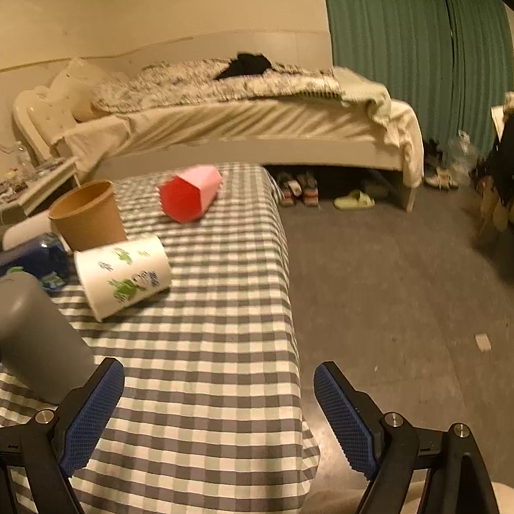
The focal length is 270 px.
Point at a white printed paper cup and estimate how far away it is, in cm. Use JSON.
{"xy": [122, 273], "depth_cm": 22.1}
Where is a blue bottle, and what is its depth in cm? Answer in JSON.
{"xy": [41, 258], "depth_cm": 25.9}
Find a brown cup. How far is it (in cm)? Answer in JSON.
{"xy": [85, 216], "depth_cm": 25.5}
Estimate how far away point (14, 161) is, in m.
1.028
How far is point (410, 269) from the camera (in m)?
0.924
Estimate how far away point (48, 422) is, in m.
0.065
